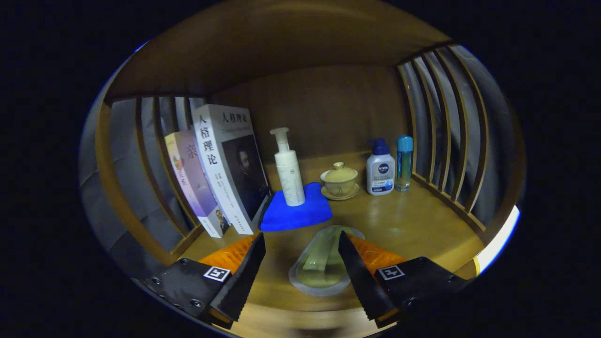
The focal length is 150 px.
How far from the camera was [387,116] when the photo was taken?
32.1 centimetres

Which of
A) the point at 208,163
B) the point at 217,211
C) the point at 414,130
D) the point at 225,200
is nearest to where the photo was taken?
the point at 208,163

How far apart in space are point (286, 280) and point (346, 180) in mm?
232

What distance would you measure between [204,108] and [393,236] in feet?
1.208

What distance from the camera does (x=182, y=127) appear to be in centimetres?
24.7

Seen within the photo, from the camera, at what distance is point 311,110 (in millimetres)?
338

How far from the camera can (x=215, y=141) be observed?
0.636 ft

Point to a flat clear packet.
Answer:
[319, 262]

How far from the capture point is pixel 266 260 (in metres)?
0.195

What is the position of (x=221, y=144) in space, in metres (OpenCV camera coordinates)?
(-0.128, -0.055, 0.209)

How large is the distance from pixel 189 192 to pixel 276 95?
1.021 ft

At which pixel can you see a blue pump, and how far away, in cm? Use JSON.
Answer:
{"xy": [380, 169], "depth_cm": 28.9}

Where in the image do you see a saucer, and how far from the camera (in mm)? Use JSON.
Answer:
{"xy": [343, 197], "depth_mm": 314}

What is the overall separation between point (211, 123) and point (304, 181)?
11.04 inches

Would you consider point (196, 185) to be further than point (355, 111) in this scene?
No

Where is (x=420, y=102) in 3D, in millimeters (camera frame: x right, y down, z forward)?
(264, -191, 233)

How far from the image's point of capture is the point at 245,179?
273 mm

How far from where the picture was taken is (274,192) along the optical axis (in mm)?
415

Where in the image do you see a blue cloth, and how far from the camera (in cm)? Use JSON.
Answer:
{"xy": [296, 214], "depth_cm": 27.2}

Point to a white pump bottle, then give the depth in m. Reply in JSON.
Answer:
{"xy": [288, 169], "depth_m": 0.288}

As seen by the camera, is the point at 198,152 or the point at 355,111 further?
the point at 355,111

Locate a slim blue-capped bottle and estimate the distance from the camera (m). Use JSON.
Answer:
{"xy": [404, 161], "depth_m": 0.284}

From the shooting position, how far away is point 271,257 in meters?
0.199
